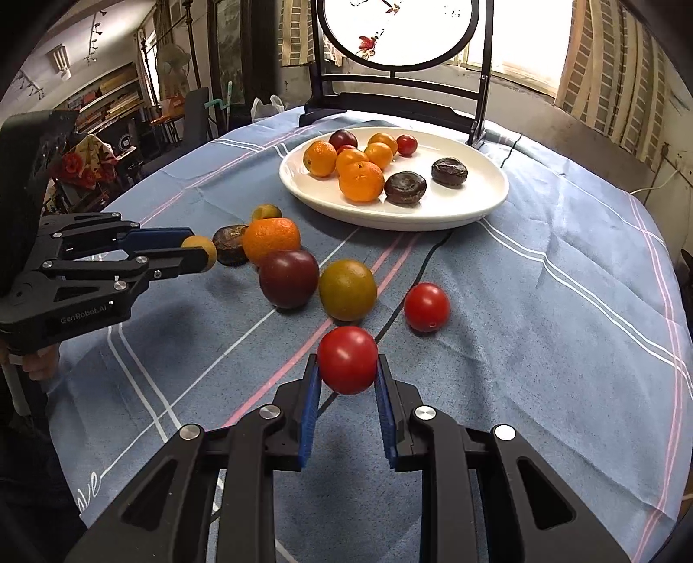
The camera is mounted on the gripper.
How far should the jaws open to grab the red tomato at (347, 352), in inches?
The physical width of the red tomato at (347, 352) comes out to 1.0 inches.

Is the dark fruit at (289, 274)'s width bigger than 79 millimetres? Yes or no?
no

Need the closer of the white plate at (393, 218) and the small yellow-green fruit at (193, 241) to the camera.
For the white plate at (393, 218) versus the small yellow-green fruit at (193, 241), closer to the camera is the small yellow-green fruit.

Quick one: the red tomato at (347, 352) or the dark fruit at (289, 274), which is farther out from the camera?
Given the dark fruit at (289, 274) and the red tomato at (347, 352), the farther one from the lens is the dark fruit.

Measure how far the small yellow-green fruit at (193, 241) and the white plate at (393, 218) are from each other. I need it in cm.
The distance separating the small yellow-green fruit at (193, 241) and the white plate at (393, 218) is roughly 14.3 centimetres.

